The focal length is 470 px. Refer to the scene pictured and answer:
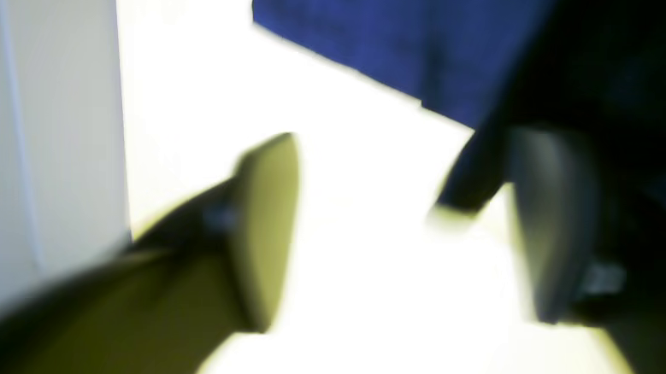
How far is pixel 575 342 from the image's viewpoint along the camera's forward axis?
0.550ft

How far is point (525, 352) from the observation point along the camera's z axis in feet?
0.623

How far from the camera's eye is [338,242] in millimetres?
286

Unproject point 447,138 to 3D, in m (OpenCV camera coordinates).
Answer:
(0.050, -0.021, 0.196)

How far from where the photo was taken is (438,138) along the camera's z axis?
0.202m

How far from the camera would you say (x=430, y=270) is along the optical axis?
227mm

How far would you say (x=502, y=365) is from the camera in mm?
202

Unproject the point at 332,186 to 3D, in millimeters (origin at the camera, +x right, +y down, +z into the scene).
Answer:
(1, 0, 277)

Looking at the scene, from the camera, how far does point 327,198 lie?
285mm

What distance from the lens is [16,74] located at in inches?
19.05

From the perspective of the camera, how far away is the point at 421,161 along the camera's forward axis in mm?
215

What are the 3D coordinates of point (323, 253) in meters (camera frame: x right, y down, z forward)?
(-0.004, 0.042, 0.301)
